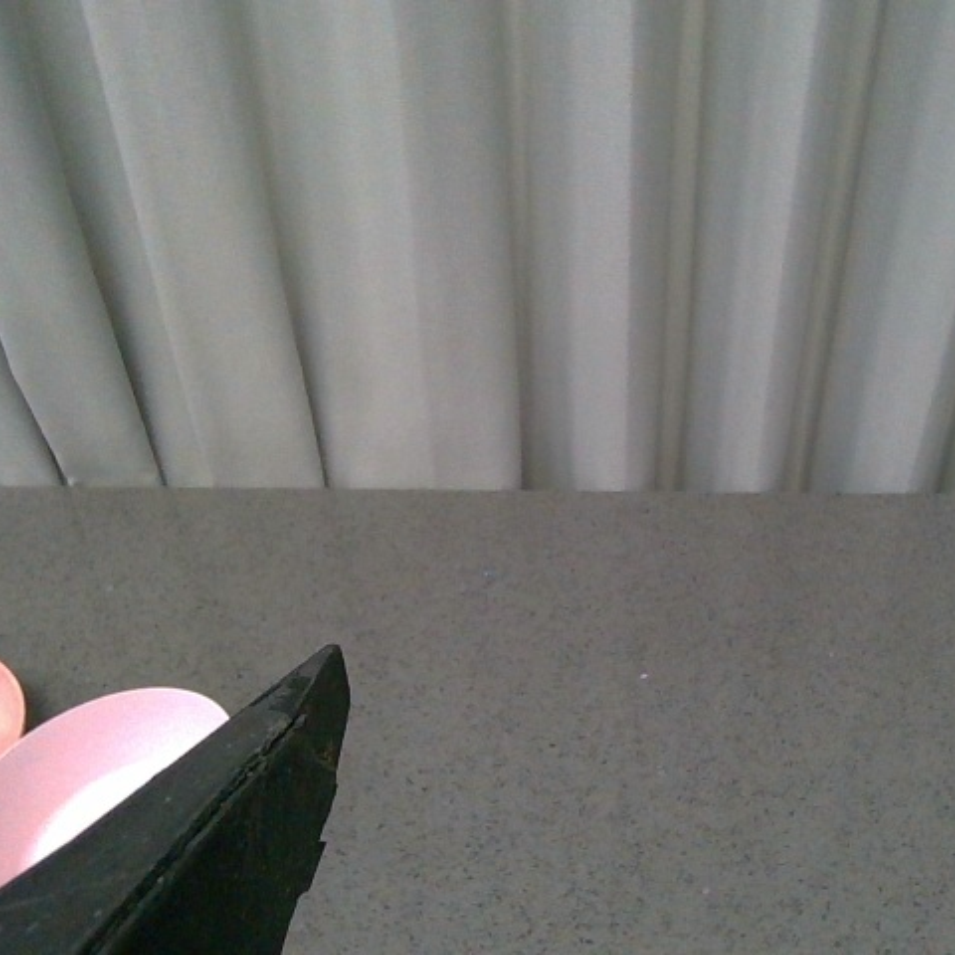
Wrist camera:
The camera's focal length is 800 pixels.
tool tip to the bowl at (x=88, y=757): 0.437 m
